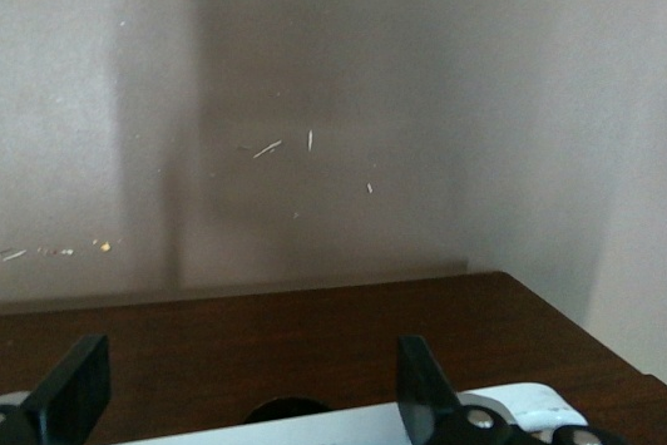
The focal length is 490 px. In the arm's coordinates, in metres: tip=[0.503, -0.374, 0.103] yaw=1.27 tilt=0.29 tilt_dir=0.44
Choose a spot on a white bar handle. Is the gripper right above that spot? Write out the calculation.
White bar handle: pixel (291, 436)
Going straight down, the gripper lands at: (222, 219)
Offset right in the image ≈ 0.008 m
Offset up in the image ≈ -0.015 m
Image right, in the arm's axes = (cos(yaw), sin(yaw)) = (cos(1.27), sin(1.27)) = (0.296, 0.955)
Image up, in the arm's axes = (-sin(yaw), cos(yaw)) = (-0.955, 0.296)
Move = offset right × image right + offset up × image up = 0.008 × (0.296, 0.955) + (-0.015) × (-0.955, 0.296) = (0.017, 0.003) m
New position = tip + move = (0.503, -0.374) + (0.017, 0.003) = (0.520, -0.371) m
Distance to move = √(0.017² + 0.003²) = 0.017 m
Lined up (within 0.02 m)? 0.017 < 0.02, so yes
